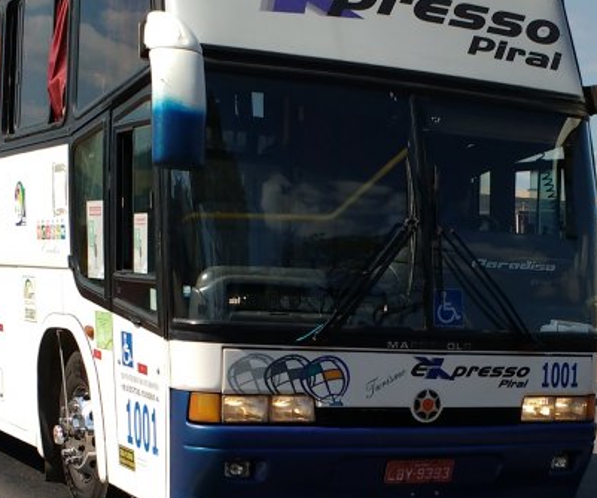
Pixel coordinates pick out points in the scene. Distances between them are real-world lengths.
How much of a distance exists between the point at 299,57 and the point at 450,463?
2.31 metres

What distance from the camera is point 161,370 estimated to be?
6.43m

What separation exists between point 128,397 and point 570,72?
129 inches

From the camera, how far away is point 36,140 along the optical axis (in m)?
8.60

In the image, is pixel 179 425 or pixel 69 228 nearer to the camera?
pixel 179 425

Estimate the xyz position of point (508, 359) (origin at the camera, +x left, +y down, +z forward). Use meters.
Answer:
(-1.13, 0.59, 6.91)

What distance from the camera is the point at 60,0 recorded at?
8.36 m

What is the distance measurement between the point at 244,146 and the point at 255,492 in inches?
69.1

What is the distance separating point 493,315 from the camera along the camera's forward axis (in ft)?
22.5

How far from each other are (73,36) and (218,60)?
5.95 feet

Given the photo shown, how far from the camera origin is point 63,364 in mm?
8288

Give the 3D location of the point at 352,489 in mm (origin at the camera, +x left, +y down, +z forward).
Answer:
(-274, 1240, 6588)

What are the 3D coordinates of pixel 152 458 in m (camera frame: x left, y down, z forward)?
(0.76, 1.10, 6.63)

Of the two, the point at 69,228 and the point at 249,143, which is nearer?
the point at 249,143

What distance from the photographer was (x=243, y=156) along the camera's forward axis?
6454mm

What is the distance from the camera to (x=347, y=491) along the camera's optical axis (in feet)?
21.6

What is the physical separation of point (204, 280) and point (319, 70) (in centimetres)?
136

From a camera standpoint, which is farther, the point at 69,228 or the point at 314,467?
the point at 69,228

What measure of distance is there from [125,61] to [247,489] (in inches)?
97.5

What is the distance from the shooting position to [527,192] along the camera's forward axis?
7247mm

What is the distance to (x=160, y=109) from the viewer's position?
5767mm
